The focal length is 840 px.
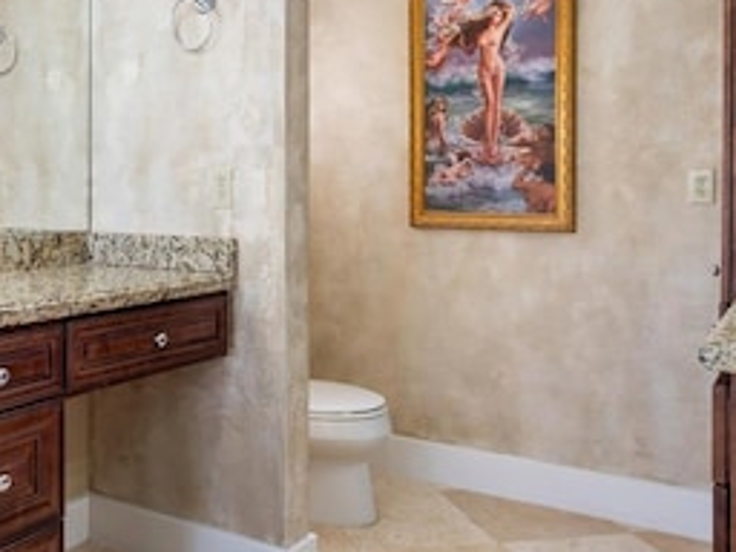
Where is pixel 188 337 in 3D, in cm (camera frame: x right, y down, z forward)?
(-49, 16, 224)

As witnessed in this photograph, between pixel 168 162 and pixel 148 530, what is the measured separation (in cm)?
114

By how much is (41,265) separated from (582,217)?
1876mm

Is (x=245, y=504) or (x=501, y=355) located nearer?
(x=245, y=504)

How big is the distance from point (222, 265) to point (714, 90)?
1.72 m

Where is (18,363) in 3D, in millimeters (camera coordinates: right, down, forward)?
(-752, 189, 1730)

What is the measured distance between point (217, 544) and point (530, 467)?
129 centimetres

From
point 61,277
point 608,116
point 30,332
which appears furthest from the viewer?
point 608,116

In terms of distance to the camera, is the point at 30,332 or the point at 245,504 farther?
the point at 245,504

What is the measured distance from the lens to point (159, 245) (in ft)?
8.10

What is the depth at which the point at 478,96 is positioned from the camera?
3.22 m

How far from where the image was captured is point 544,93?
10.3ft

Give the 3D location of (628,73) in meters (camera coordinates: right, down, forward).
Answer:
(0.87, -0.71, 3.03)

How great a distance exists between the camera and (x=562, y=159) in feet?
10.3

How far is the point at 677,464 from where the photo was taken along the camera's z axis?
3.11 meters

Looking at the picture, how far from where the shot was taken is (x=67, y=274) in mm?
2275

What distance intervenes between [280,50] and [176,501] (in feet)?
4.55

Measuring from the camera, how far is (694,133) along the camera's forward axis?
297cm

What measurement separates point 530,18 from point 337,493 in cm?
181

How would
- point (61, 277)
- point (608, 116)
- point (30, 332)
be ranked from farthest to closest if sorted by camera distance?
point (608, 116), point (61, 277), point (30, 332)

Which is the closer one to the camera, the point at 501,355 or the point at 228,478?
the point at 228,478

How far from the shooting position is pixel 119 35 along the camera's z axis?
2.47 meters

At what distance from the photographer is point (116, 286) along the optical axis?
6.78 feet
